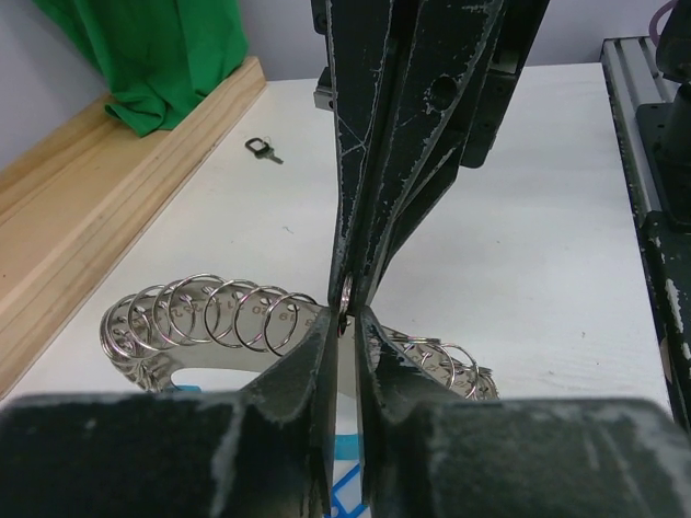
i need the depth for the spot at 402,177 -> 5.1 in
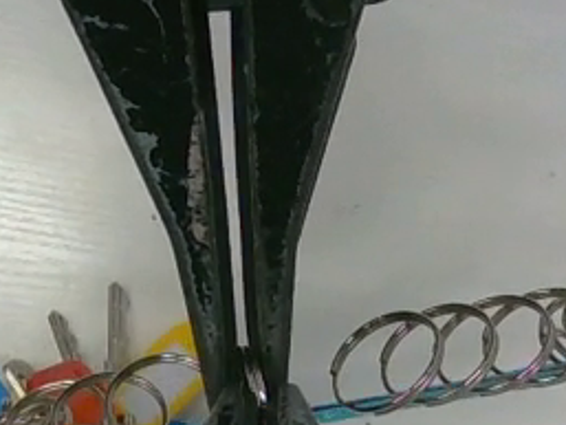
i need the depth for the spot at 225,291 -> 5.4 in
